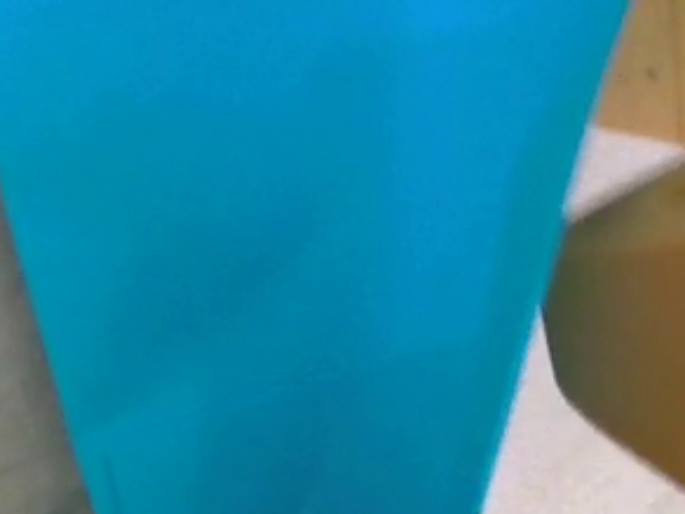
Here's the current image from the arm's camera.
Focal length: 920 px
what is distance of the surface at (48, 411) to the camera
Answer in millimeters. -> 98 mm from the camera.
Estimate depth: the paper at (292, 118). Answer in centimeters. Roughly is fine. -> Maybe 10 cm.
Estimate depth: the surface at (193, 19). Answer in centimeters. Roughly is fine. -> It's roughly 9 cm from the lens.
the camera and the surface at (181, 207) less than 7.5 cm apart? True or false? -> false
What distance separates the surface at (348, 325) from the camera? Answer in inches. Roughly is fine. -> About 4 in from the camera.
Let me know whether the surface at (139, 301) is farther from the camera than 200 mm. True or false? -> false
